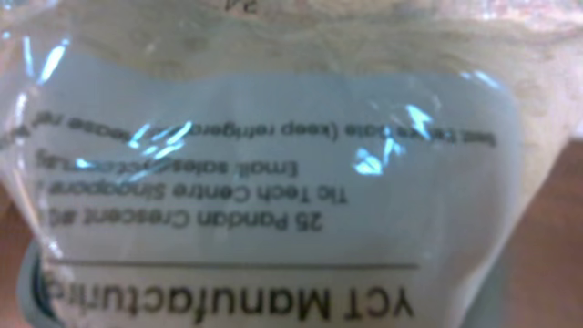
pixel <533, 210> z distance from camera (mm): 443
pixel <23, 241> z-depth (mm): 725
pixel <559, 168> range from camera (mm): 457
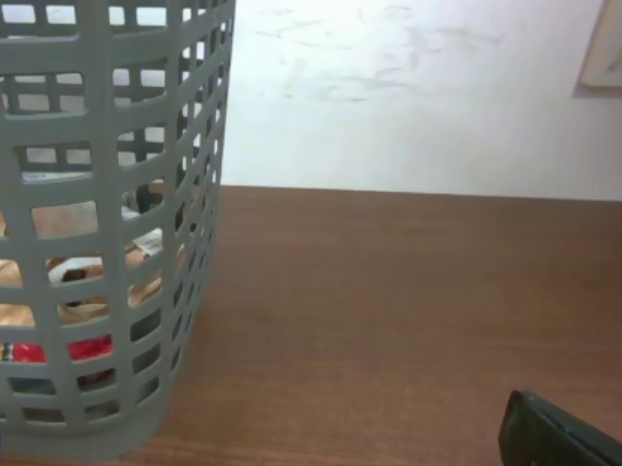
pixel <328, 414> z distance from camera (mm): 313
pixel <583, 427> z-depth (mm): 81
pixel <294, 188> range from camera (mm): 630
